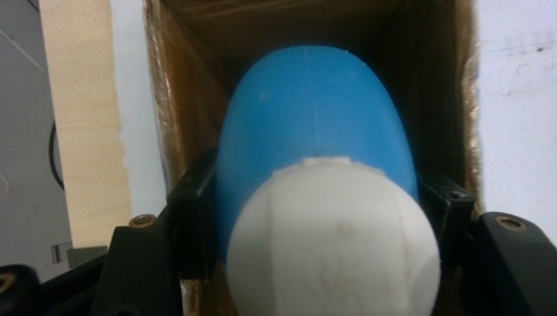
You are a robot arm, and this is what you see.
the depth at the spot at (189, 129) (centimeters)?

Roughly 9.0 cm.

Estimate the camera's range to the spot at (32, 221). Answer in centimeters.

The camera is 99.8 cm from the spot at (32, 221).

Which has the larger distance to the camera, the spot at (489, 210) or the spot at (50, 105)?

The spot at (50, 105) lies farther out.

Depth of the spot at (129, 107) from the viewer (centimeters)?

About 26.8 cm.

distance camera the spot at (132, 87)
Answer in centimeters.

Estimated at 26.7 cm.

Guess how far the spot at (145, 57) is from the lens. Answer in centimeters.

26.4 cm.

